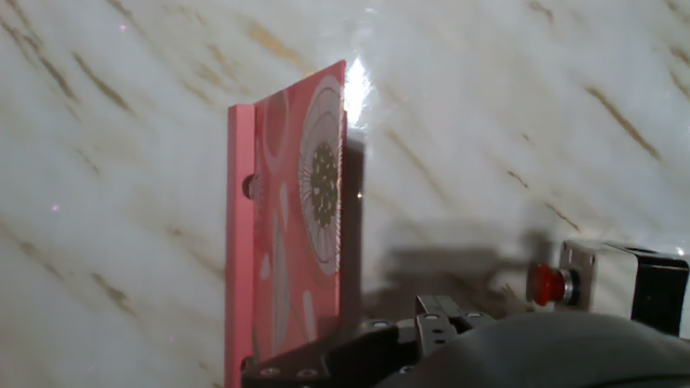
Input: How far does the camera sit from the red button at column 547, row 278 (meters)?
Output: 0.391 m
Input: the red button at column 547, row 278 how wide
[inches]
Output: 1.0 in
